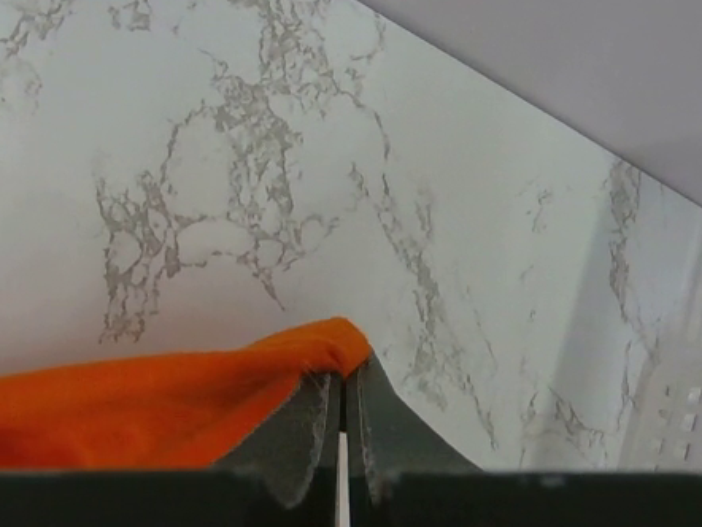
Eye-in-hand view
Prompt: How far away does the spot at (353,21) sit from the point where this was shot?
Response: 8.7 inches

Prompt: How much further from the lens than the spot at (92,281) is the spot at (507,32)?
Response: 1.2 inches

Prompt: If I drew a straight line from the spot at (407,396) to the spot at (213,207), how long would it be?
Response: 3.7 inches

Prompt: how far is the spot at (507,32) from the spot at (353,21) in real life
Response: 2.1 inches

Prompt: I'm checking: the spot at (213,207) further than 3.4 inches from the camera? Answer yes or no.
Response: Yes

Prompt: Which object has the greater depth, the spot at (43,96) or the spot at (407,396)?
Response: The spot at (407,396)

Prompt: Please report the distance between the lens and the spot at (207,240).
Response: 7.8 inches

